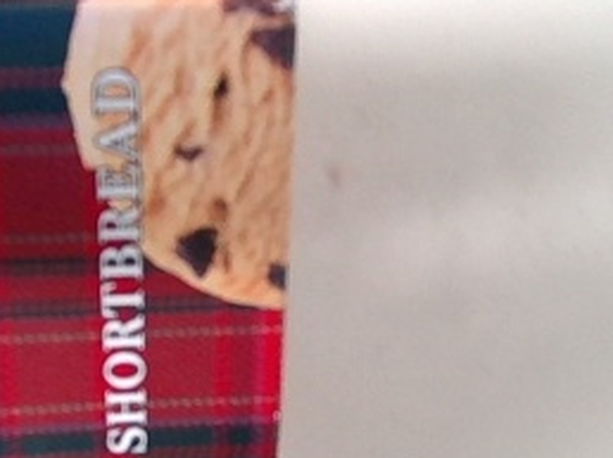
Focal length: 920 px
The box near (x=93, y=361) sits 0.092 metres from the camera.
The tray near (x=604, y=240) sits 0.221 metres from the camera.
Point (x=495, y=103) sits 0.210 metres from the camera.
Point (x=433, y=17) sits 0.204 metres from the camera.
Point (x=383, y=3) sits 0.202 metres from the camera.
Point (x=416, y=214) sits 0.214 metres from the camera.
